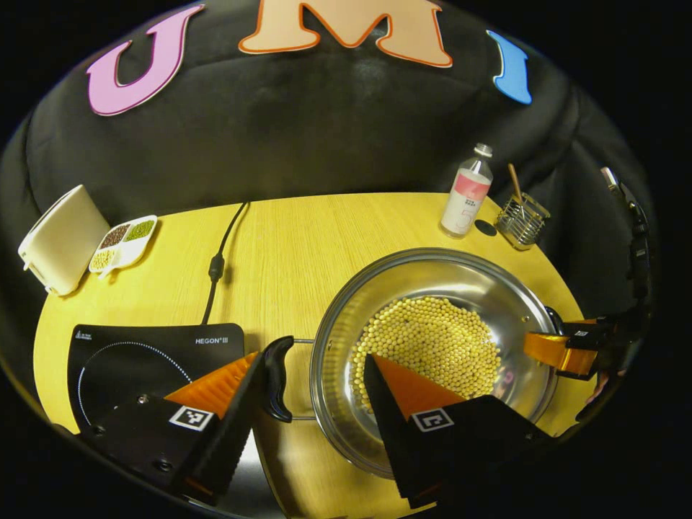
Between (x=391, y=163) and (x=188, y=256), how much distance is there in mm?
428

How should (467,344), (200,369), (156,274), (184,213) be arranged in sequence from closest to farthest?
(200,369) → (467,344) → (156,274) → (184,213)

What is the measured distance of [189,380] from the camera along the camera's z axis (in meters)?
0.137

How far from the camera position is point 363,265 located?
329 mm

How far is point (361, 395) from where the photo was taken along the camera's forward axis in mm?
172

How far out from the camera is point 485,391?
17.8 centimetres

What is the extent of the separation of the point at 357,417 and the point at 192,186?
0.502 m

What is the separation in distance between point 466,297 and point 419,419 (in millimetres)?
208

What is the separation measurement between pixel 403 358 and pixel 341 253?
0.195 m

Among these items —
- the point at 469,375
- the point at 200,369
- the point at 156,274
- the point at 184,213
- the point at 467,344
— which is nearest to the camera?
the point at 200,369

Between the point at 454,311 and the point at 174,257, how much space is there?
41.9cm

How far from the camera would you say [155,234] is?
34.2 centimetres

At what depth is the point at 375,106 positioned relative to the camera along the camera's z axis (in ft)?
1.044

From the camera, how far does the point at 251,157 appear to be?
0.357m

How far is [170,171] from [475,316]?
565mm

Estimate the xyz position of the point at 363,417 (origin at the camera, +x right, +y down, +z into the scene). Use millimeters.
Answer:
(21, 154, 156)

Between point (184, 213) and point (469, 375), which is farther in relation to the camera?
point (184, 213)

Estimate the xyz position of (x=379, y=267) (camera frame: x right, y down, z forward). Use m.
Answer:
(0.032, 0.009, 0.220)

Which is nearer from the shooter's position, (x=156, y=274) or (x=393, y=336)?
(x=393, y=336)

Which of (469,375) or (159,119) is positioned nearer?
(469,375)

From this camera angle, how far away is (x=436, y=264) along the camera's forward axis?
0.775 ft

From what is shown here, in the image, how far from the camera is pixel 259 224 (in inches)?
14.99

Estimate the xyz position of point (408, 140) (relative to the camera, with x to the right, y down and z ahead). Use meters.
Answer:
(0.131, -0.264, 0.390)
